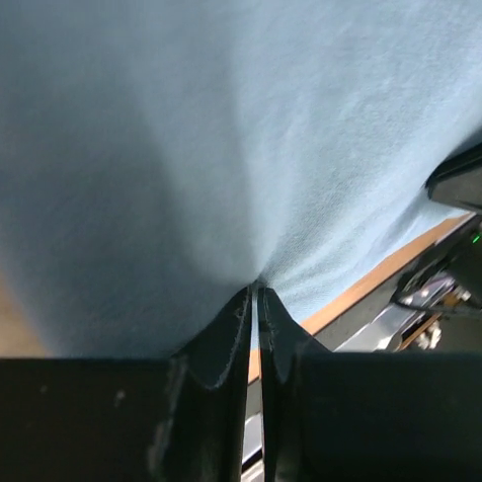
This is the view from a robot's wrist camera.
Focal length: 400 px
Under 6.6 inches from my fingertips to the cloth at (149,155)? yes
